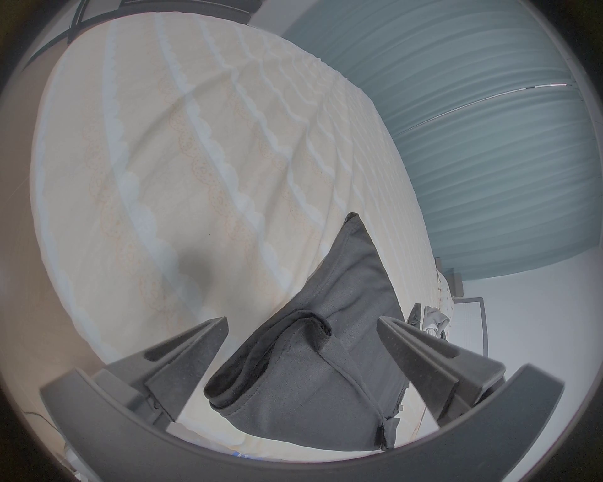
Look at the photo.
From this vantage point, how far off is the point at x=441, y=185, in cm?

112.0 centimeters.

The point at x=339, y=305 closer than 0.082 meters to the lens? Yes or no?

No.

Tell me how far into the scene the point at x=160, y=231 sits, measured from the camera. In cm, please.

8.9 centimeters.

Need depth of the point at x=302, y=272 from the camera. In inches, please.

6.6 inches.

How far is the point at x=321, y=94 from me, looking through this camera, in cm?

30.2 centimeters.

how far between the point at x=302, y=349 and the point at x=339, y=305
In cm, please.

7.0 centimeters.

